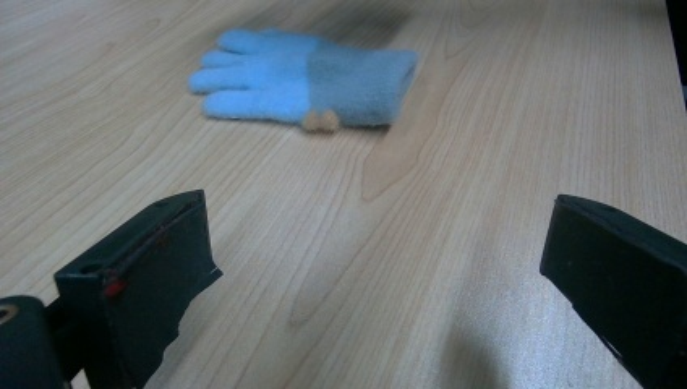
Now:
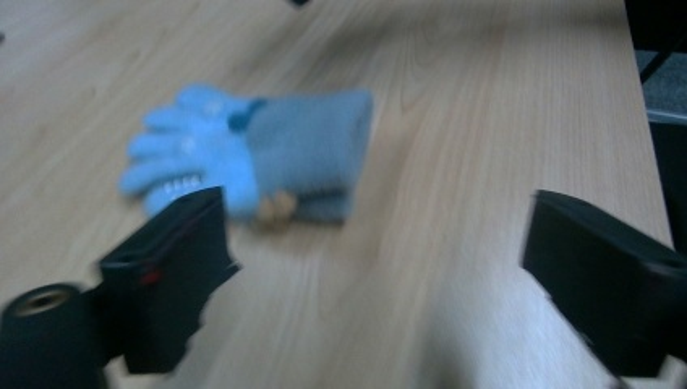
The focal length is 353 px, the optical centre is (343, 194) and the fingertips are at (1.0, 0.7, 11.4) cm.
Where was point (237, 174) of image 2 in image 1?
[292, 95]
